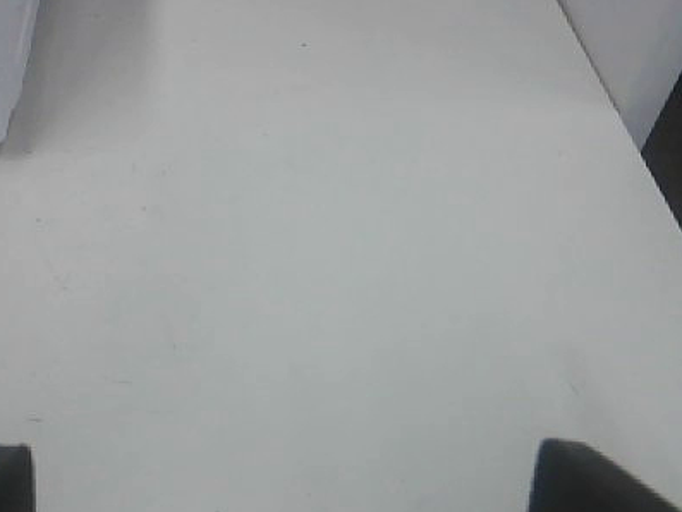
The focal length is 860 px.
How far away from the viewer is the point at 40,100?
54.7cm

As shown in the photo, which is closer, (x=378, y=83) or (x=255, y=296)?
(x=255, y=296)

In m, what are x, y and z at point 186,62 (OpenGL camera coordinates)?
(-0.107, 0.133, -0.591)

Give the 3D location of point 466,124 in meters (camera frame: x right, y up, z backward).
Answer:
(0.083, 0.087, -0.579)

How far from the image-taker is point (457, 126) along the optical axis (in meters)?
0.578

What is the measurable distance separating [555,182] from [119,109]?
281 mm

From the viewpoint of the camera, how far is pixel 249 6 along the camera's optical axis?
0.647m

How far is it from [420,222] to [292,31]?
203mm

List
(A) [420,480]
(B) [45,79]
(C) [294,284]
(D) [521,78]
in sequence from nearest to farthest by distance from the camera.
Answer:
(A) [420,480] < (C) [294,284] < (B) [45,79] < (D) [521,78]

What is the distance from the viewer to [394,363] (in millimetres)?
439

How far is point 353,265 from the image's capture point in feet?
1.582

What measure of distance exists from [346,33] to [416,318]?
26.5cm

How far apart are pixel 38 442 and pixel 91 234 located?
5.21 inches

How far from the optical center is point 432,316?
46.3 centimetres

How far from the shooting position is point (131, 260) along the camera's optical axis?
1.526 ft

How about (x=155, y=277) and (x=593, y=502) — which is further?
(x=155, y=277)

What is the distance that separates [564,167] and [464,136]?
6.6 cm

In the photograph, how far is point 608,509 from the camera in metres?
0.098

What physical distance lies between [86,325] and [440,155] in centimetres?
25.1

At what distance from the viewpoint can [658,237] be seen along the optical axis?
0.528 meters

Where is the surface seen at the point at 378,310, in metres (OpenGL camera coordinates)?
(0.020, -0.029, -0.463)

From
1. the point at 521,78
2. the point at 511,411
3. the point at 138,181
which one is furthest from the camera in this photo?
the point at 521,78

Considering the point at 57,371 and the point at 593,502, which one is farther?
the point at 57,371
